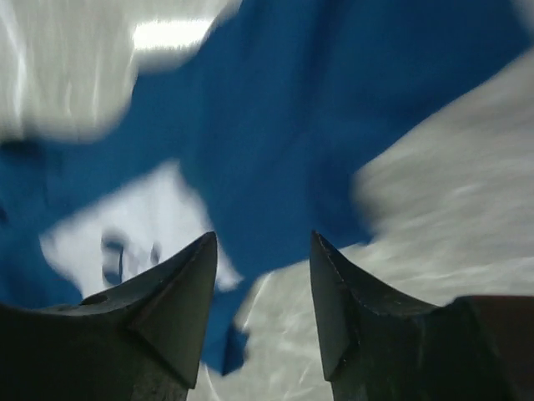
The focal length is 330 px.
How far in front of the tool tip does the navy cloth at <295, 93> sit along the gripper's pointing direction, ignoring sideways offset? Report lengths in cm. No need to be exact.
I'd say 11 cm.
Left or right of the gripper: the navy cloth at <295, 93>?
That's right.
